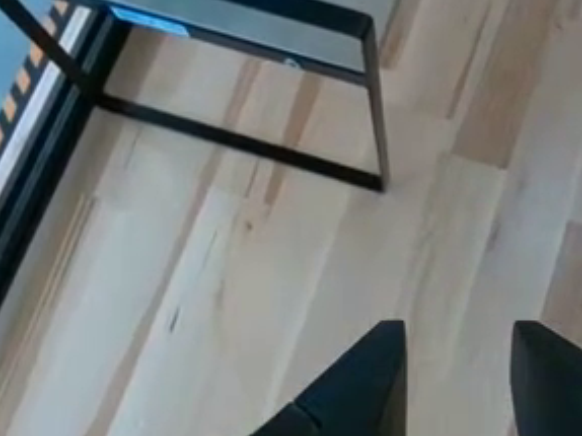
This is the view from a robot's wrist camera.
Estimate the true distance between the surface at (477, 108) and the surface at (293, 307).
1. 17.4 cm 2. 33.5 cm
1. 17.4 cm
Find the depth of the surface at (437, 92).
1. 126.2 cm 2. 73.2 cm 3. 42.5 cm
3. 42.5 cm
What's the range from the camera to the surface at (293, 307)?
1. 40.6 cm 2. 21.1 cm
1. 40.6 cm
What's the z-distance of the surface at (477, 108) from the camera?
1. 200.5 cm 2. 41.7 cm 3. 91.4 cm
2. 41.7 cm
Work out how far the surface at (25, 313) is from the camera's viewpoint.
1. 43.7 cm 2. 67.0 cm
1. 43.7 cm
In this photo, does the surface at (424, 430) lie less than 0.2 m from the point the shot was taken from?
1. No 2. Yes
1. No
